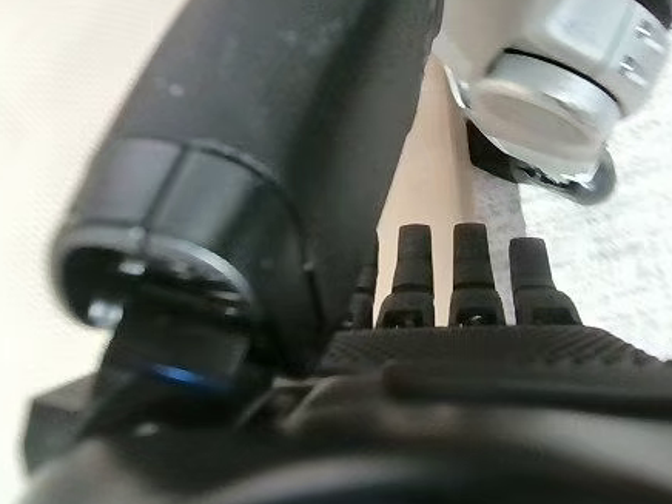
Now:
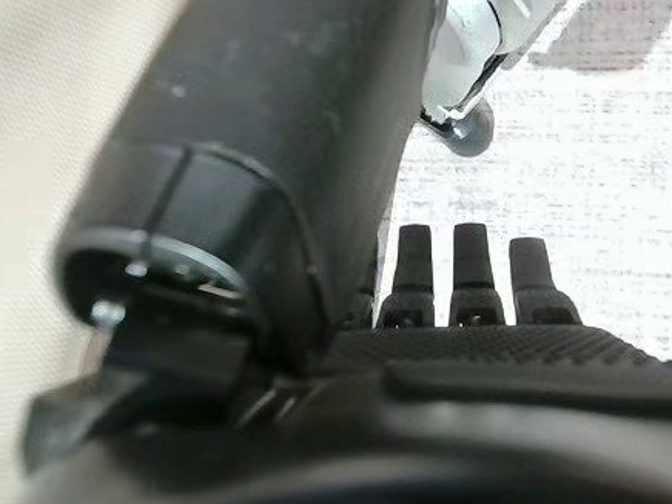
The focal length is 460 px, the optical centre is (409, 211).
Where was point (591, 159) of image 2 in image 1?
out of view
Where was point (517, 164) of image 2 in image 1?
[651, 199]
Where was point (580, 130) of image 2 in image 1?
out of view
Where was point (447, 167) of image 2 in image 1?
[576, 220]
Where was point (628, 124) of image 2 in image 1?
out of view
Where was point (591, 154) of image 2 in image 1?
out of view
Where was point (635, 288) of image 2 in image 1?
out of view
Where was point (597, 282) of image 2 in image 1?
out of view
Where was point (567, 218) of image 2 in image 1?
out of view
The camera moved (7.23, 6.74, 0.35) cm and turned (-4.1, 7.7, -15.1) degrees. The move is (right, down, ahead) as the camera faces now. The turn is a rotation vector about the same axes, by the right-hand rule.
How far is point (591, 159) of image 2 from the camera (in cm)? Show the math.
Same point in image 1: out of view, so can't triangulate
Depth ~ 54.3 cm
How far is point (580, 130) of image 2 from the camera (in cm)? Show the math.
Same point in image 1: out of view, so can't triangulate
Depth ~ 54.5 cm
